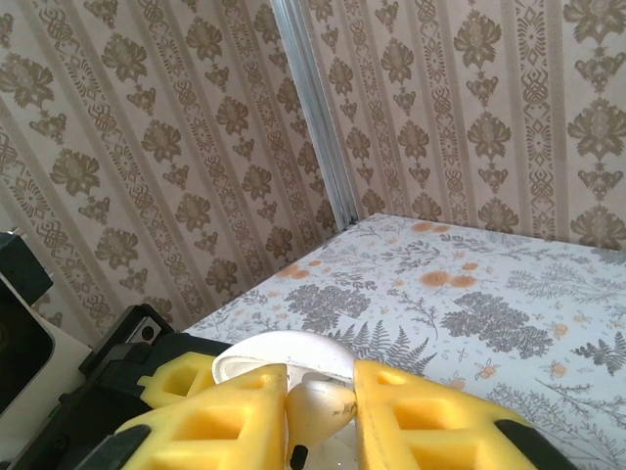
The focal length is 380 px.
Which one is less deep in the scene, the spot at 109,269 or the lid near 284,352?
lid near 284,352

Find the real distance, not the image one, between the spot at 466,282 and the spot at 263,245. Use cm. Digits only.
42.2

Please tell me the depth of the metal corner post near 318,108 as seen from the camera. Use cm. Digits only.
80.8

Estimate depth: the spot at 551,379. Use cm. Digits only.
35.5

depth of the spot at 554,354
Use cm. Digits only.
37.8

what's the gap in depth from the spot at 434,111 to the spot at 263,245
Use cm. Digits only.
18.0

